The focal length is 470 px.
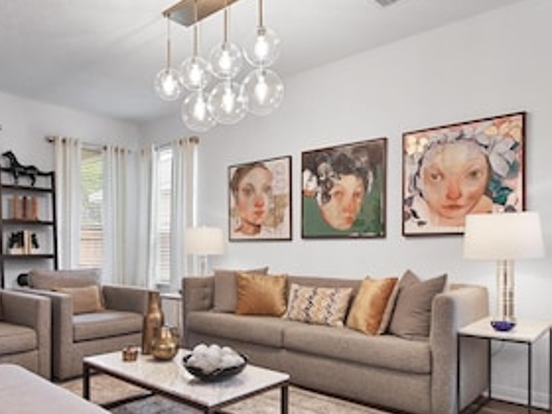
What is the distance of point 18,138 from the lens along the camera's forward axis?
496 cm

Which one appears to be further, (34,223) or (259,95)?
(34,223)

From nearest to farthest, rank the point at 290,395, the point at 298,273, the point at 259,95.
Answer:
the point at 259,95 → the point at 290,395 → the point at 298,273

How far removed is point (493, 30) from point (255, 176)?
2.32m

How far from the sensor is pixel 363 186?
13.6ft

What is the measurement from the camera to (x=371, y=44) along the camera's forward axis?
4101 mm

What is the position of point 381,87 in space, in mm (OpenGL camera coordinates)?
(833, 951, -4132)

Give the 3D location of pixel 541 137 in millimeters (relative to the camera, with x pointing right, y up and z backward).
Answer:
(1726, 431, -3408)

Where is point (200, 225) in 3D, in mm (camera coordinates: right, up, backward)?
(-912, -246, -5353)

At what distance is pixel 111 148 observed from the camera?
5794 millimetres

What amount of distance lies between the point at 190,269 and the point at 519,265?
10.7ft

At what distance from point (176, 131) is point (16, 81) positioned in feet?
5.97

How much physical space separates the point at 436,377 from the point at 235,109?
6.41 ft

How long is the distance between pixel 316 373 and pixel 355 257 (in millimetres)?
1235

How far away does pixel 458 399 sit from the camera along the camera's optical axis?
2849 millimetres

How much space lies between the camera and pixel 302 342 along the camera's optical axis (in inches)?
131

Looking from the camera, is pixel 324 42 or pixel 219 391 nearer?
pixel 219 391

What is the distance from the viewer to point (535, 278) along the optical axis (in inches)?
131

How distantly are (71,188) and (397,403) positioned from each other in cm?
422

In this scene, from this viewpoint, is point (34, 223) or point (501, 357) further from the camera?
point (34, 223)

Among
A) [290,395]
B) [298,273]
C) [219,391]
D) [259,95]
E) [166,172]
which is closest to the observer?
[219,391]

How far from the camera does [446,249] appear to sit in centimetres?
370

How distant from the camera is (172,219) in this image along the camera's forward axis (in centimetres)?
553
